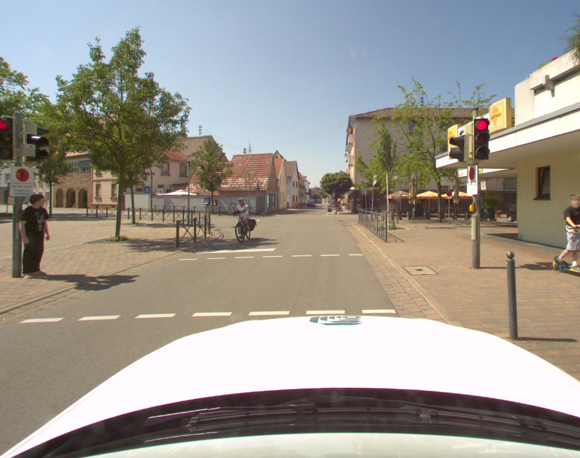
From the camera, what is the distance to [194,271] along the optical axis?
24.0 ft

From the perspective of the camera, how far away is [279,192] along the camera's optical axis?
45.1 metres

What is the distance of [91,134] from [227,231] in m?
7.97

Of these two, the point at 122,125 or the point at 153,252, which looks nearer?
the point at 153,252

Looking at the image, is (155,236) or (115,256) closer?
(115,256)

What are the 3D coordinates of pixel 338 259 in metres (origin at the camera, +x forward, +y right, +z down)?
(7.66, 1.22, 0.71)

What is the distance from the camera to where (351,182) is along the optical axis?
3680cm

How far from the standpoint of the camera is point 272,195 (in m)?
42.0

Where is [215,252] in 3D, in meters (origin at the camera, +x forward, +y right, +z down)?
(10.07, -2.17, 0.66)

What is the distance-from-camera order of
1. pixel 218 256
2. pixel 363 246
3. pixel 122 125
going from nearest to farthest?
1. pixel 218 256
2. pixel 363 246
3. pixel 122 125

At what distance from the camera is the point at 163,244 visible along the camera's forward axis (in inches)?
479

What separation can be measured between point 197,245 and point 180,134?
186 inches

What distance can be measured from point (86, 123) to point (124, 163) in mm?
1772

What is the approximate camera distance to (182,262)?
337 inches

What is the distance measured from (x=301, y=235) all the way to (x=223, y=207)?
2303 cm

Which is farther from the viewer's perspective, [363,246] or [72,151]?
[72,151]

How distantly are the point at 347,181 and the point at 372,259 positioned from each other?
30.4 meters

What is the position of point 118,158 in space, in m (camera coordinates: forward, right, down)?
(12.50, -6.27, -2.64)

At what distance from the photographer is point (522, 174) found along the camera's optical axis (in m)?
9.56

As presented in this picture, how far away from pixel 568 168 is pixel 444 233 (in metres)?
5.00

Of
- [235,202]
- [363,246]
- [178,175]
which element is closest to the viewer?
[363,246]

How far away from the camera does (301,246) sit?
10.5 metres

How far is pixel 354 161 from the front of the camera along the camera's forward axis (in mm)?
39277
